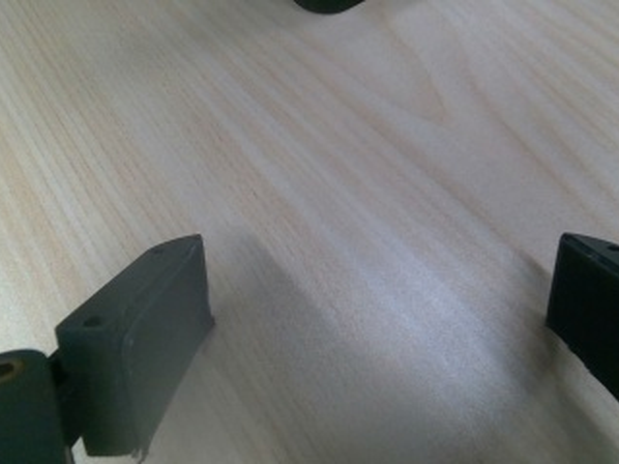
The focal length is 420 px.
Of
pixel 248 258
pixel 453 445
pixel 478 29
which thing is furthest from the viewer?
pixel 478 29

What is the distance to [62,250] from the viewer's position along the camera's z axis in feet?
0.373

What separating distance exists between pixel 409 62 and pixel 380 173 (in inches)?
1.57

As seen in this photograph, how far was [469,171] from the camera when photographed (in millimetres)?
112

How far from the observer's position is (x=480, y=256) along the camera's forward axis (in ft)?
0.338

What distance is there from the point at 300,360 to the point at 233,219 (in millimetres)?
40

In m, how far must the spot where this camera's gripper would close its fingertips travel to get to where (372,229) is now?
0.008

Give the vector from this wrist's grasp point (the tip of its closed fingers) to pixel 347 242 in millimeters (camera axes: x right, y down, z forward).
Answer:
(-8, -4, -4)

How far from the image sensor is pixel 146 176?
12.0 centimetres

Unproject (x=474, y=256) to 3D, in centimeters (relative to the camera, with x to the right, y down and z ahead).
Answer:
(4.2, 0.6, 10.3)

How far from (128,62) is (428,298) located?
4.53 inches

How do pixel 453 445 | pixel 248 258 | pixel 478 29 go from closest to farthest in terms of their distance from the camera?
1. pixel 453 445
2. pixel 248 258
3. pixel 478 29

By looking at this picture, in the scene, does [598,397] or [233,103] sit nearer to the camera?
[598,397]

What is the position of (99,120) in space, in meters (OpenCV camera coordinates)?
(-0.061, -0.033, 0.128)

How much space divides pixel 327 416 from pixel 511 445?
0.040 m

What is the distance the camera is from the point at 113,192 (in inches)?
4.67

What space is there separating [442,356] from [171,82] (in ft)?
0.361

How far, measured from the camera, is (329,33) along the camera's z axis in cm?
13.3

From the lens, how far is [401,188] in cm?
11.2

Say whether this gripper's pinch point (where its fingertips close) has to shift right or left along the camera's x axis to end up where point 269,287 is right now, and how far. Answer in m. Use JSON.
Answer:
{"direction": "left", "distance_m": 0.027}

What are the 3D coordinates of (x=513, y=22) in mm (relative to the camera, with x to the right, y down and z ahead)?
(66, -68, 130)

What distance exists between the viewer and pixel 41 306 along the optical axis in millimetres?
108

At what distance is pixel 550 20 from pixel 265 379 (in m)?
0.138

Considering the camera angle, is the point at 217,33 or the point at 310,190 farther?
the point at 217,33

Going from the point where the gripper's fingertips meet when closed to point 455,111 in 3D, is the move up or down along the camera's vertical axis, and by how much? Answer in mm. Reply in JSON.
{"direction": "up", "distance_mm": 42}

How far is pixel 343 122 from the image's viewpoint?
121 mm

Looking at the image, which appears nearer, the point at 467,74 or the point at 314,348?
the point at 314,348
